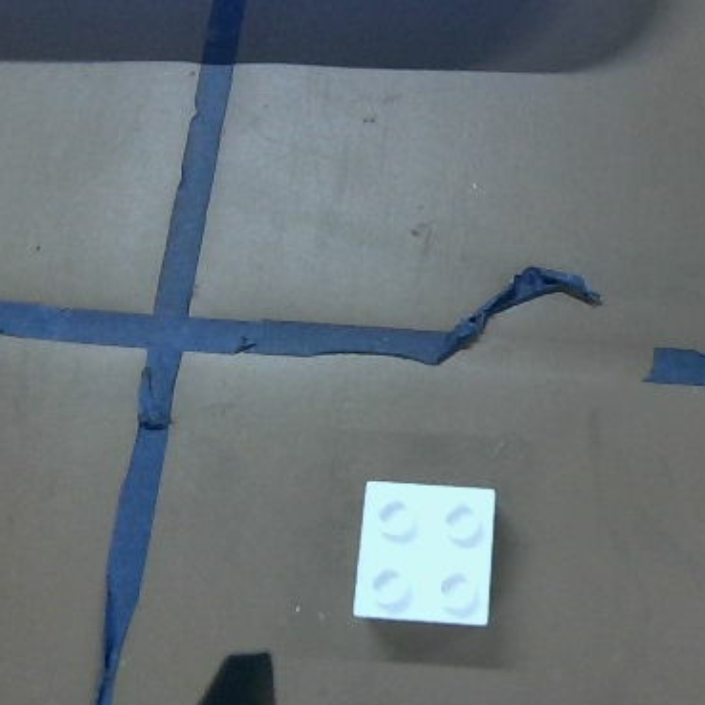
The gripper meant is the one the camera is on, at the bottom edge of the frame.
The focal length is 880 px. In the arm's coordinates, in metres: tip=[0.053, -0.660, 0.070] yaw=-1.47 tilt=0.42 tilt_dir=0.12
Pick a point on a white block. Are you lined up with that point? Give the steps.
White block: pixel (425, 534)
Going straight down, the gripper lands at: (526, 668)
Offset right in the image ≈ -0.025 m
Offset up in the image ≈ 0.031 m
Image right, in the arm's axes = (cos(yaw), sin(yaw)) = (cos(-1.47), sin(-1.47)) = (0.101, -0.995)
Image up, in the arm's axes = (-sin(yaw), cos(yaw)) = (0.995, 0.101)
Move = offset right * image right + offset up * image up = -0.025 * (0.101, -0.995) + 0.031 * (0.995, 0.101) = (0.028, 0.028) m
Target = tip + move = (0.053, -0.660) + (0.028, 0.028) = (0.081, -0.632) m
Distance to move = sqrt(0.028^2 + 0.028^2) = 0.040 m
Lined up (within 0.02 m)? 0.040 >= 0.02, so no
